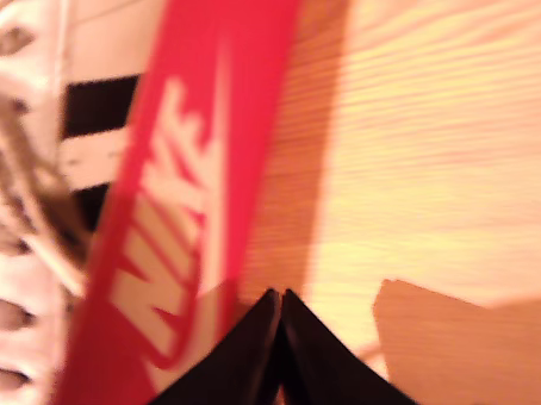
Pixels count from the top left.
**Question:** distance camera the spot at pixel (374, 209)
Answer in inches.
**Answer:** 7.6 inches

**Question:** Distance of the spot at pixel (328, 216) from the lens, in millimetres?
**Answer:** 199 millimetres

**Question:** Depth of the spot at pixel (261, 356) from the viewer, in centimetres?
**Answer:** 9.7 centimetres

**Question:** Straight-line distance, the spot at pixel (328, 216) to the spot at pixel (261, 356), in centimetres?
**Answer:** 10.7 centimetres

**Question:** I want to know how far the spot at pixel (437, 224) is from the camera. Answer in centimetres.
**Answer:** 18.2 centimetres

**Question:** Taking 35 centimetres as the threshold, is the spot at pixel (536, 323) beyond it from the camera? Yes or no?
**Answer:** No

